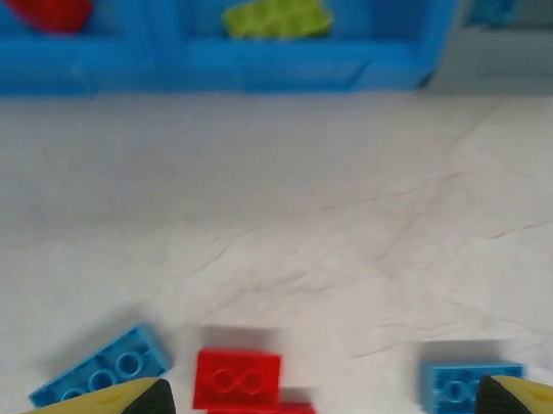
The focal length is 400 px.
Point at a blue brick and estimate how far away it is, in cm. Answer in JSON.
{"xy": [133, 357], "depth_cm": 21.9}
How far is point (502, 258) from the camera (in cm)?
28.5
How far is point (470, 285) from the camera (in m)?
0.28
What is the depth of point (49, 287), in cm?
23.3
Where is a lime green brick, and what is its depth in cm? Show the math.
Position in the image: (289, 19)
Edge pixels: (222, 19), (332, 19)
Apparent size = 332 - 222 = 110 px
True size ≈ 7.0 cm
Distance from the camera = focal length × true size / apparent size = 400 × 7.0 / 110 = 25.5 cm
